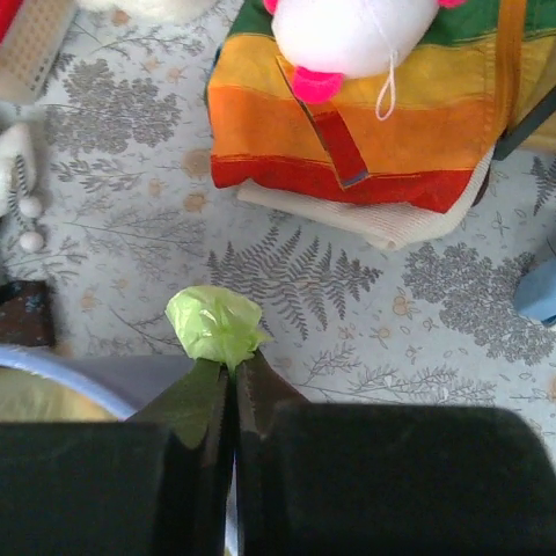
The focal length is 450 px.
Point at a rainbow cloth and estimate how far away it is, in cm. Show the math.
Location: (475, 68)
Edge pixels: (209, 106), (518, 106)
Span in the image = 518 - 209 = 309 px
Physical span ≈ 23.7 cm
Distance from the camera = focal length × physical span / span in the image = 450 × 23.7 / 309 = 34.5 cm
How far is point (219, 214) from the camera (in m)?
0.431
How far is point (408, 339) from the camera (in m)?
0.381
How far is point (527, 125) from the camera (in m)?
0.306
